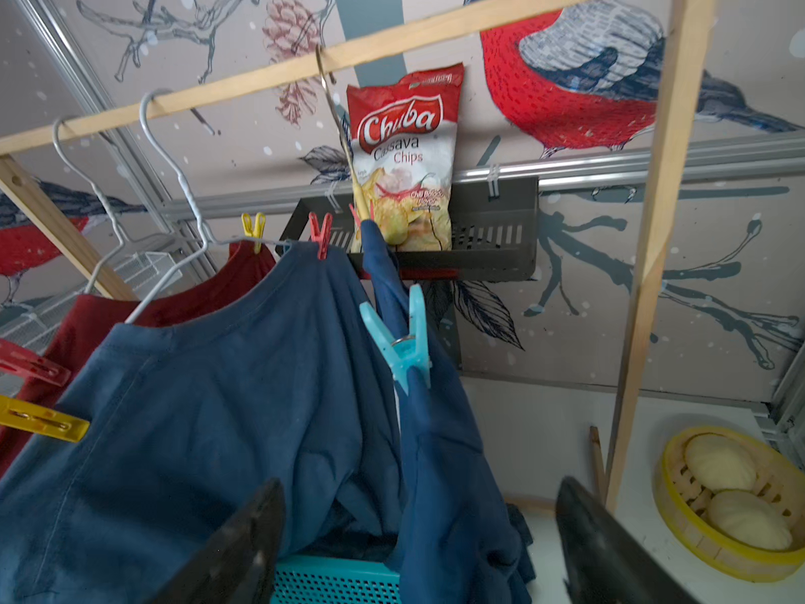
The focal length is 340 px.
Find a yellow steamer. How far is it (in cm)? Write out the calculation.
Pixel: (738, 494)
Edges: (696, 554), (778, 452)
Span in pixels = √((778 − 696)² + (554 − 452)²) = 131 px
True span ≈ 17.4 cm
Depth = focal length × true span / span in pixels = 340 × 17.4 / 131 = 45.2 cm
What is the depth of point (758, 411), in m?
0.591
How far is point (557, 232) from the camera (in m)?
0.576
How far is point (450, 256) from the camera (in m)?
0.440
